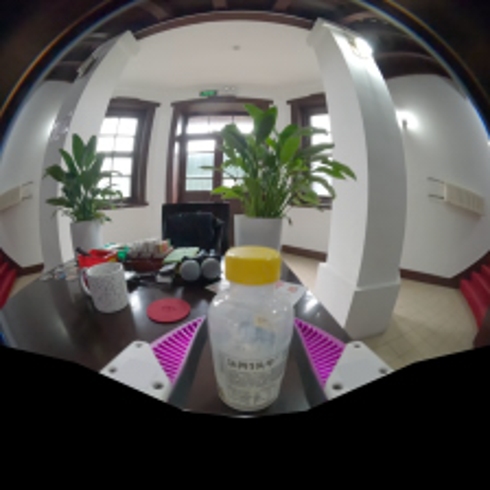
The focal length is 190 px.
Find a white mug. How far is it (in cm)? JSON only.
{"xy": [108, 289], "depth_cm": 28.2}
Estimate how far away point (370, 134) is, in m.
0.79
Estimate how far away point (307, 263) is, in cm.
291.5
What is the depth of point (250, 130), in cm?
332.5
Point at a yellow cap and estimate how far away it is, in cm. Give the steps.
Pixel: (250, 265)
Edges: (226, 265), (278, 265)
Apparent size = 278 - 226 = 52 px
Physical size ~ 3.3 cm
Distance from the camera = focal length * physical size / apparent size = 190 * 3.3 / 52 = 12.1 cm
